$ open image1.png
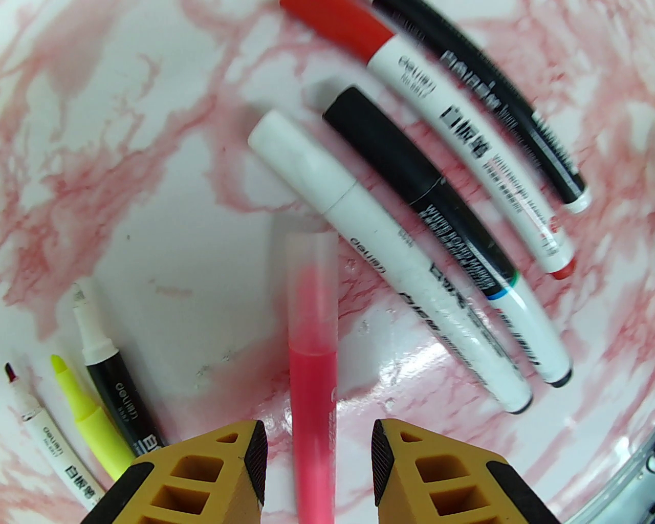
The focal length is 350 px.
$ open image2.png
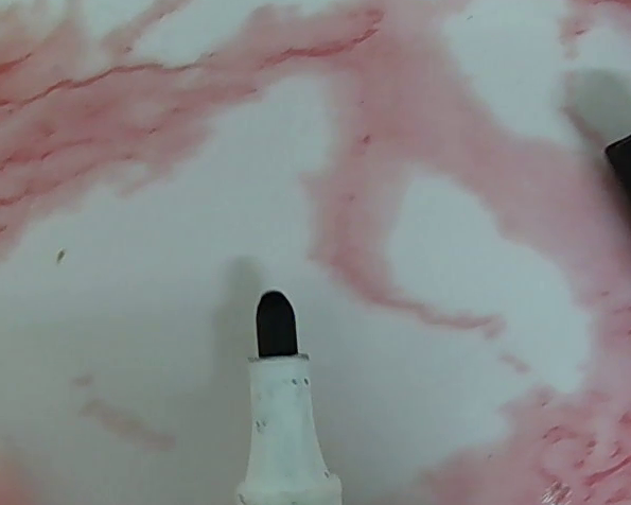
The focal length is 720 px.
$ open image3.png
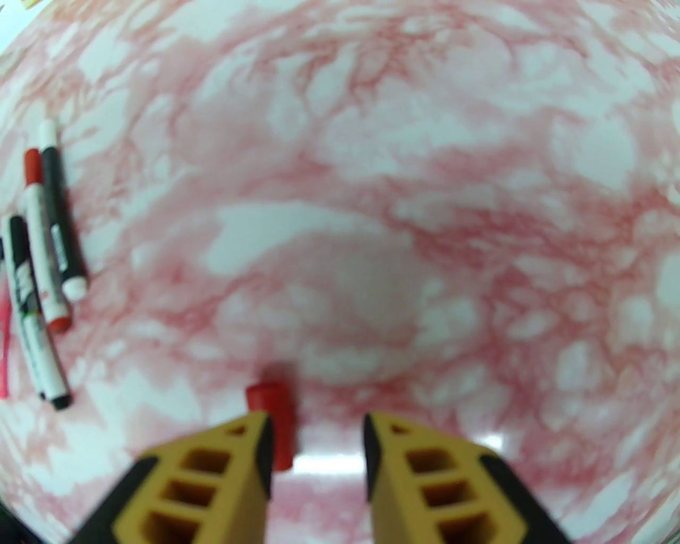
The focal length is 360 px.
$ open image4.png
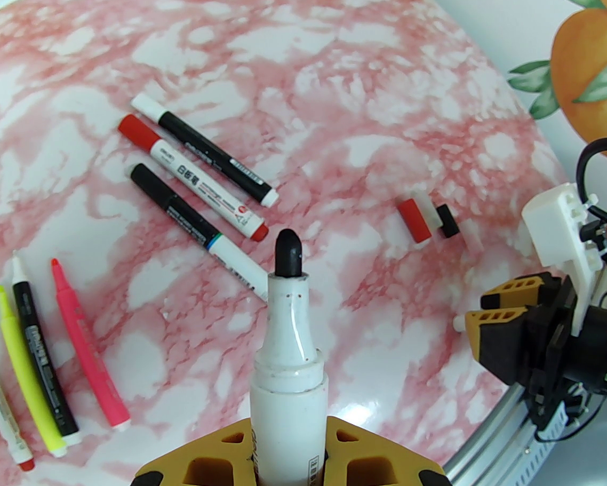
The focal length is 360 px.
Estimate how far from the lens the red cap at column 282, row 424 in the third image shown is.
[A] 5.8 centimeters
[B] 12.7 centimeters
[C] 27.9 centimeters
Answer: B
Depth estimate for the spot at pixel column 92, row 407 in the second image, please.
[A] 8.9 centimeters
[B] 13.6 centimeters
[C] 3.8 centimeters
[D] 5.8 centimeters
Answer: A
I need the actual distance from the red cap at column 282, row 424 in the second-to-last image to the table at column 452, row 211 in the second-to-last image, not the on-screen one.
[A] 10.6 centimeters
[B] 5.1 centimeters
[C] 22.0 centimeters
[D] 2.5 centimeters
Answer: A
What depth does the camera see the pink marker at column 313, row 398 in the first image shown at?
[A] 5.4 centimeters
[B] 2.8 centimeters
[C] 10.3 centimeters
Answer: C
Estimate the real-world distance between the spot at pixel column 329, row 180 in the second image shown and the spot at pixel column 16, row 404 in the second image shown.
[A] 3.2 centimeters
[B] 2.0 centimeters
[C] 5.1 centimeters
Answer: C
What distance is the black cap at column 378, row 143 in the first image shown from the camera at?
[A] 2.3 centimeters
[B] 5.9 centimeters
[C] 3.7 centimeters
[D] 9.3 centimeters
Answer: D
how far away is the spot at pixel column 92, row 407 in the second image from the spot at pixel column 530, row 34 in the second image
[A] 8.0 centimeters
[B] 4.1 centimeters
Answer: A
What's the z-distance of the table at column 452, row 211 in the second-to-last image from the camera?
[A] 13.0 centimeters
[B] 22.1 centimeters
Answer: A
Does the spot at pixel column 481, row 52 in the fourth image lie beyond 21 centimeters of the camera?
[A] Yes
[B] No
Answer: A
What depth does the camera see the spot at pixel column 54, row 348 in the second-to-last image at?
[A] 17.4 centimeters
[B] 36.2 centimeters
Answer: A
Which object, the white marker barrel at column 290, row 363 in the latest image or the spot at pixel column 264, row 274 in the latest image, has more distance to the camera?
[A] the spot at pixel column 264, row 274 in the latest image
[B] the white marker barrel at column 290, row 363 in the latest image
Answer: A
